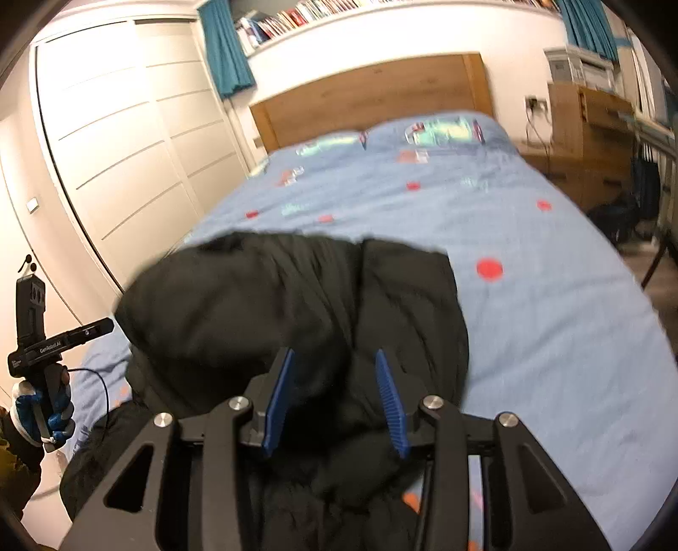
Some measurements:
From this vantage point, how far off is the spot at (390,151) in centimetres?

About 98.8 cm from the camera.

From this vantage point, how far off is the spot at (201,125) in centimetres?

About 139.2 cm from the camera.

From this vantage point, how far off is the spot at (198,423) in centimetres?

About 6.7 cm from the camera.

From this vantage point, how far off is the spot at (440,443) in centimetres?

About 5.6 cm from the camera.

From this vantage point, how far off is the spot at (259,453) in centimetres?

About 6.1 cm from the camera.

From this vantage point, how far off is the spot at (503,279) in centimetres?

About 31.9 cm from the camera.

